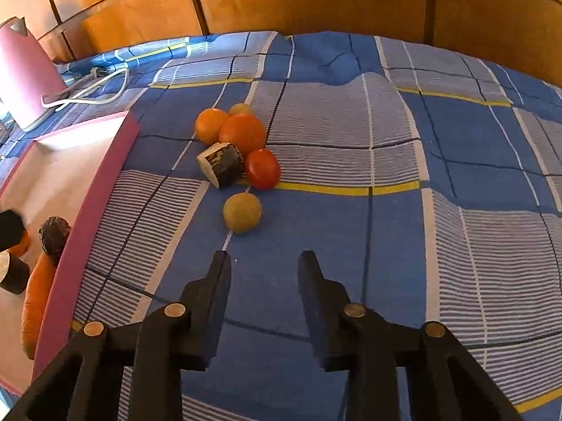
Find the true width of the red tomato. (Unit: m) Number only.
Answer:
0.025
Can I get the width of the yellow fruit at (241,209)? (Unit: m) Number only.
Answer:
0.026
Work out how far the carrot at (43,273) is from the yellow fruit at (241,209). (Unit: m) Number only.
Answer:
0.164
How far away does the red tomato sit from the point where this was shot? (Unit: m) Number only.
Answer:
0.198
